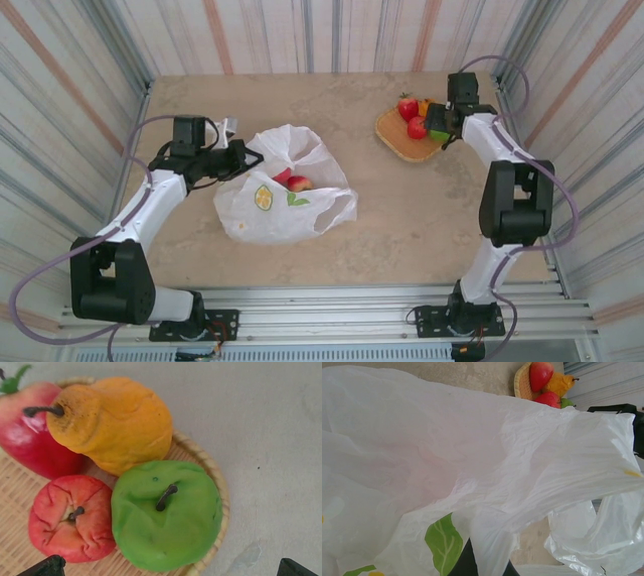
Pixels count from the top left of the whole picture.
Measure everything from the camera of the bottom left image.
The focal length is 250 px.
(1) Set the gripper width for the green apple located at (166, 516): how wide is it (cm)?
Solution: Approx. 6.3 cm
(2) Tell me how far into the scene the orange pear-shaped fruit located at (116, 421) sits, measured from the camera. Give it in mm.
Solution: Approx. 138 mm
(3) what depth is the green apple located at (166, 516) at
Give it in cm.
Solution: Approx. 13.6 cm
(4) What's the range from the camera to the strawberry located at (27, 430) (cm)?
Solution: Approx. 16.5 cm
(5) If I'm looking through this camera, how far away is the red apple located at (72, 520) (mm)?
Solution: Approx. 152 mm
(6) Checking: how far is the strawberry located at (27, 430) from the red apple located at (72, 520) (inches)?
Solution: Approx. 2.7 in
